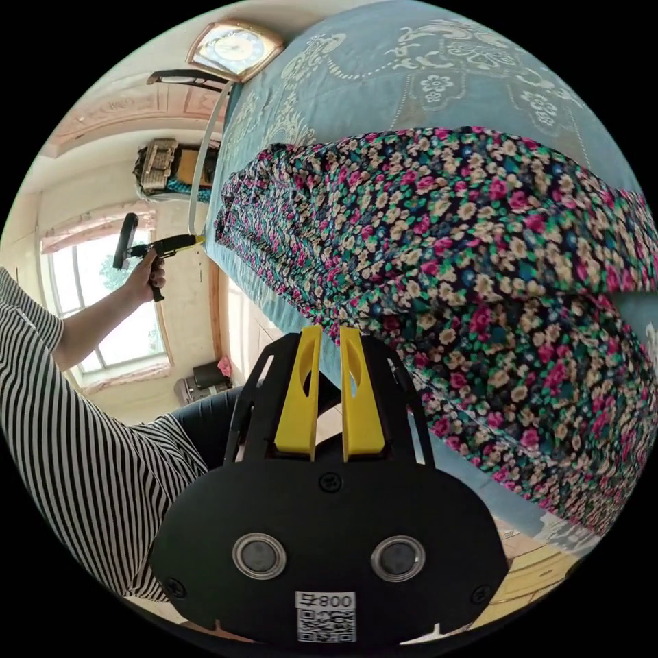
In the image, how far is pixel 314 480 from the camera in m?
0.04

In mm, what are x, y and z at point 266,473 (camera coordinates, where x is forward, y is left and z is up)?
(45, 18, -39)

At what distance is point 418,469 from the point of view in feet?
0.15

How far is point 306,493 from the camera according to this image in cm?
4.2

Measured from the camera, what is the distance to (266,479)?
1.73 inches

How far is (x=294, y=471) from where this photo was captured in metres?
0.05

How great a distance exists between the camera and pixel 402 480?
44 mm

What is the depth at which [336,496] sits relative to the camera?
1.62 inches

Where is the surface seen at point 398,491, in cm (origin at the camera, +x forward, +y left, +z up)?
(4.2, -1.9, -4.3)

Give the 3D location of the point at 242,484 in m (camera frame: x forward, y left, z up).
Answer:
(0.042, 0.025, -0.042)

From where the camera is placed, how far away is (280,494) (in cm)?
4.1

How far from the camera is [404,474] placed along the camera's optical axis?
0.04m
